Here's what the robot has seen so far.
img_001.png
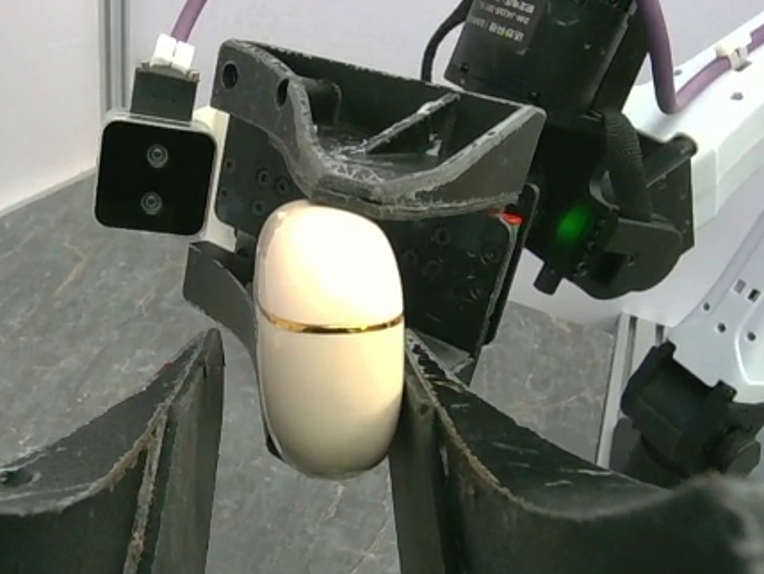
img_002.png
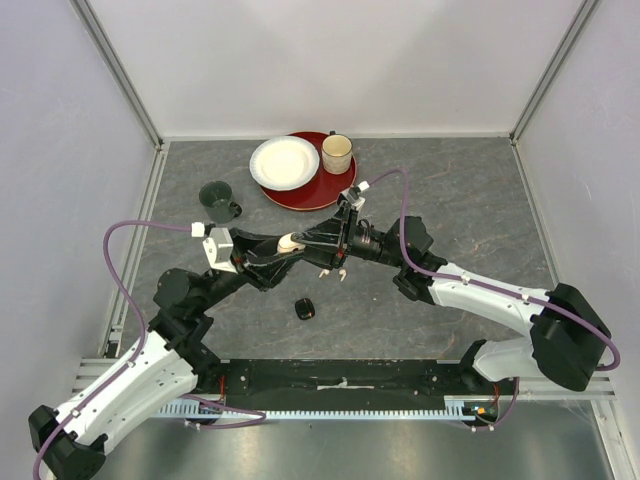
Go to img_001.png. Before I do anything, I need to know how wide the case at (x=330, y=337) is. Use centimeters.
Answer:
2.4
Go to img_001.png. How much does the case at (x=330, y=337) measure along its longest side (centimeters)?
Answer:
4.5
